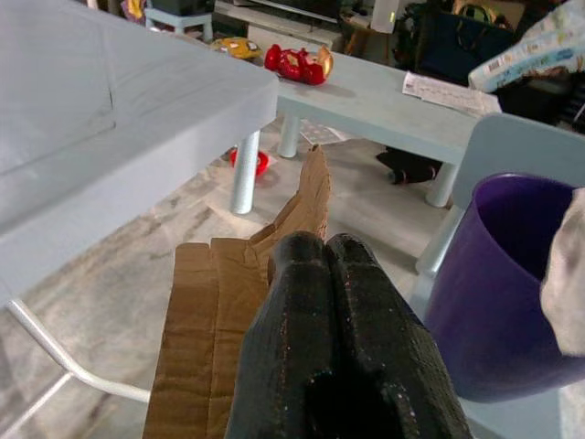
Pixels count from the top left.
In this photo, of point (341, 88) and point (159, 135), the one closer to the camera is point (159, 135).
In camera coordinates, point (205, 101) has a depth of 318 millimetres.
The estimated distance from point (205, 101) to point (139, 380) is 757 millimetres.
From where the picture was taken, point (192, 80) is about 348 millimetres away.
